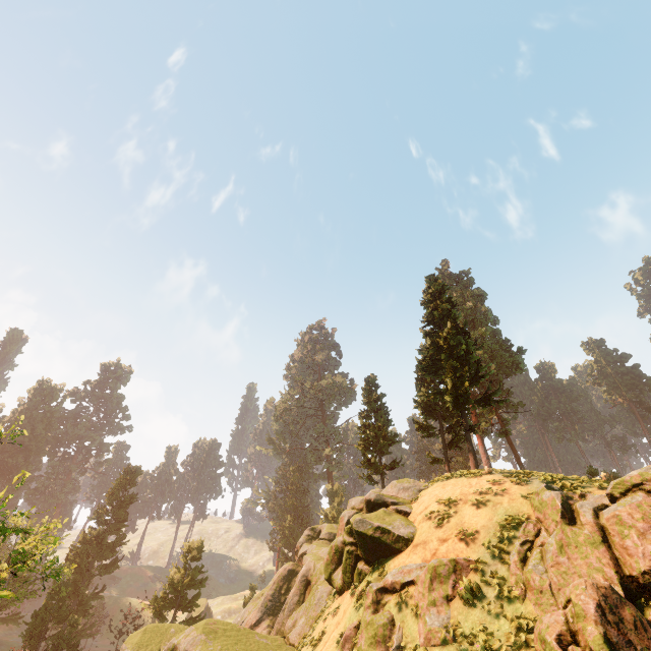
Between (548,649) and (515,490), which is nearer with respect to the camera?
(548,649)

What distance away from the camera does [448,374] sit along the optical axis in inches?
875

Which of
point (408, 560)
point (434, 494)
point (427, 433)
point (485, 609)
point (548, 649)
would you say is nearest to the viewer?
point (548, 649)

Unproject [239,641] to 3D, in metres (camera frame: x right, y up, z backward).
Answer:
(-4.77, -17.54, -18.08)

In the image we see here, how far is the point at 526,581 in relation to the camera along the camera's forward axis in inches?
380

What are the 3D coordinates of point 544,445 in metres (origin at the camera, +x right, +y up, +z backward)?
(50.97, -27.79, -75.69)

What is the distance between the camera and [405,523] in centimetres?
1462

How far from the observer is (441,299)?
26234 mm

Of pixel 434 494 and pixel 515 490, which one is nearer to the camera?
pixel 515 490

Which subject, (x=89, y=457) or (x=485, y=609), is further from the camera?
(x=89, y=457)

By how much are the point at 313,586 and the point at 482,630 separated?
19.3 metres

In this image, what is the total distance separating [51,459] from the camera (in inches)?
2899

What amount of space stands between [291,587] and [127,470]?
121 feet

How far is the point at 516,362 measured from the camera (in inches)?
1797

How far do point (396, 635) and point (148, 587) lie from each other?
93.8 meters

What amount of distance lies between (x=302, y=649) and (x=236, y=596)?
67.3 meters

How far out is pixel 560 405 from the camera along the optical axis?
245ft

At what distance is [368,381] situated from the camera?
4109 centimetres

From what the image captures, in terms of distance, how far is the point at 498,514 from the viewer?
12.5 meters

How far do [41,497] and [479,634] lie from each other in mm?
102148

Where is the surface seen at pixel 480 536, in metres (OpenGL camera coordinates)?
(5.68, -7.73, -11.92)

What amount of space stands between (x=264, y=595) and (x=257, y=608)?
1131 millimetres

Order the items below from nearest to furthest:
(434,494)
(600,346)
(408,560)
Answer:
(408,560)
(434,494)
(600,346)
